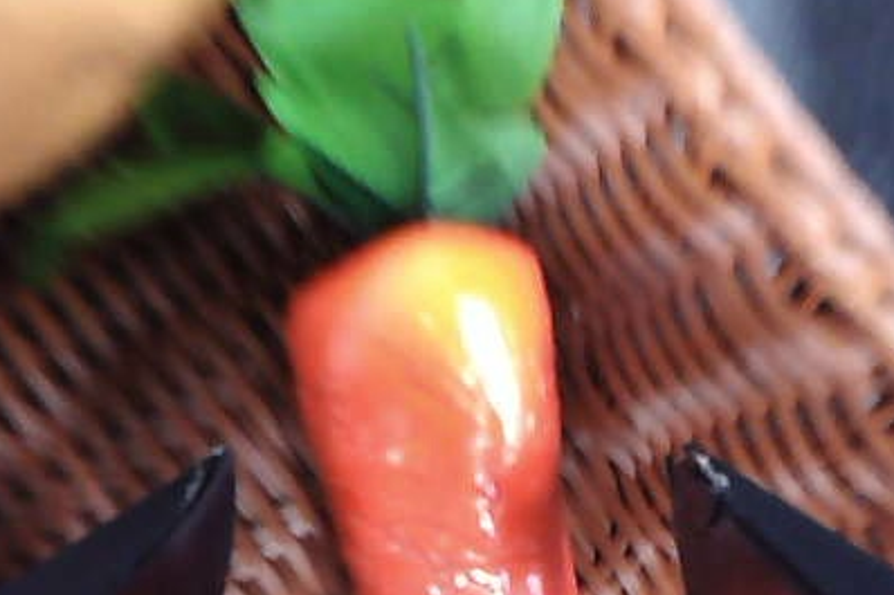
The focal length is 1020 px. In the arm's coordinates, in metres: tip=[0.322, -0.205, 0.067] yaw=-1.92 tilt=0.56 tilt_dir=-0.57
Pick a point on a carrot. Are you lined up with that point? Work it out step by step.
Carrot: pixel (441, 504)
Going straight down, the gripper lands at: (422, 508)
Offset right in the image ≈ -0.004 m
Offset up in the image ≈ 0.003 m
Image right, in the arm's axes = (cos(yaw), sin(yaw)) = (cos(-1.92), sin(-1.92)) = (-0.342, -0.940)
Image up, in the arm's axes = (-sin(yaw), cos(yaw)) = (0.940, -0.342)
Move = offset right · image right + offset up · image up = -0.004 · (-0.342, -0.940) + 0.003 · (0.940, -0.342) = (0.004, 0.003) m
Goal = tip + move = (0.322, -0.205) + (0.004, 0.003) = (0.326, -0.202) m
Distance to move = √(0.004² + 0.003²) = 0.005 m
Lined up (within 0.02 m)? 0.005 < 0.02, so yes
